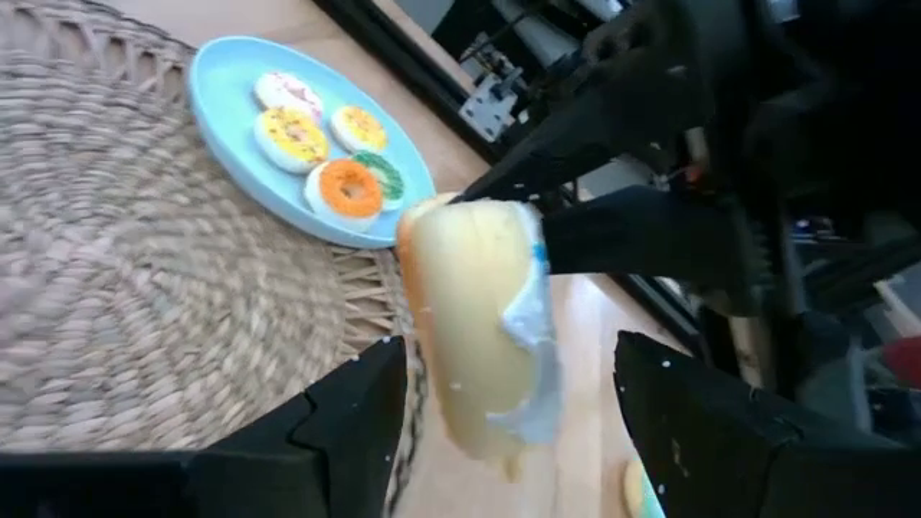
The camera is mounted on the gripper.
If you guide a person sharing the camera's view toward the white-frosted donut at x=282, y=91 by clock directions, with 12 straight ahead, is it closer to 9 o'clock or 3 o'clock?
A: 3 o'clock
B: 9 o'clock
B

Which side border of the image, left or right, has less space between it and the white-frosted donut?
A: right
B: left
B

